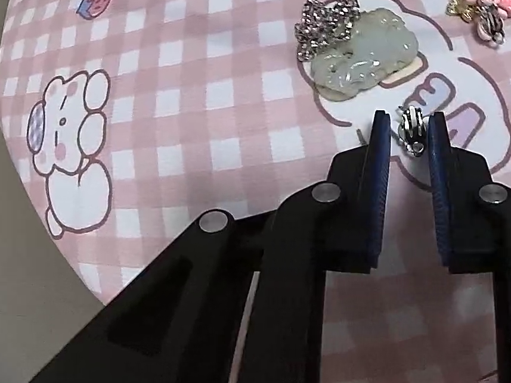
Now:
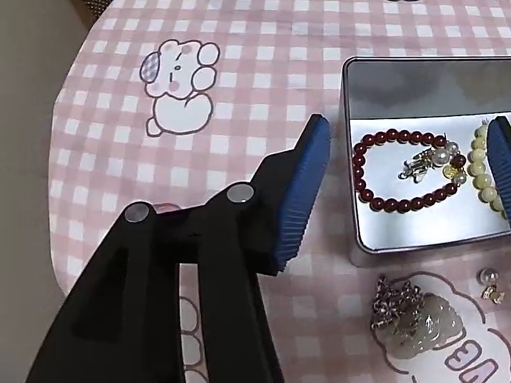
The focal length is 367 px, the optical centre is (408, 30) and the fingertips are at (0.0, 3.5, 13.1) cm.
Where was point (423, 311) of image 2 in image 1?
[359, 23]
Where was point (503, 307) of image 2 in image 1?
[475, 29]
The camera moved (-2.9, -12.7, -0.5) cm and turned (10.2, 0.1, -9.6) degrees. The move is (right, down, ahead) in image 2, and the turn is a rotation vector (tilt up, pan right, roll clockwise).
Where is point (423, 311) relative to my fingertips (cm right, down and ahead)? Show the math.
Match in image 1: (359, 23)
Lens distortion: too large to triangulate
Depth: about 15.0 cm
Right of the camera: about 0.8 cm
Down from the camera: about 14.7 cm
Offset = (right, down, depth) - fingertips = (0.8, 14.7, 15.0) - (0.0, 3.5, 13.1) = (0.8, 11.2, 1.9) cm
Between the fingers? no
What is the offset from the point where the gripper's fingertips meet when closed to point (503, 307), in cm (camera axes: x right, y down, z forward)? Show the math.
Match in image 1: (475, 29)
Lens distortion: too large to triangulate
Depth: about 16.1 cm
Right of the camera: about 5.5 cm
Down from the camera: about 15.9 cm
Offset = (right, down, depth) - fingertips = (5.5, 15.9, 16.1) - (0.0, 3.5, 13.1) = (5.5, 12.4, 3.0) cm
Between the fingers? no
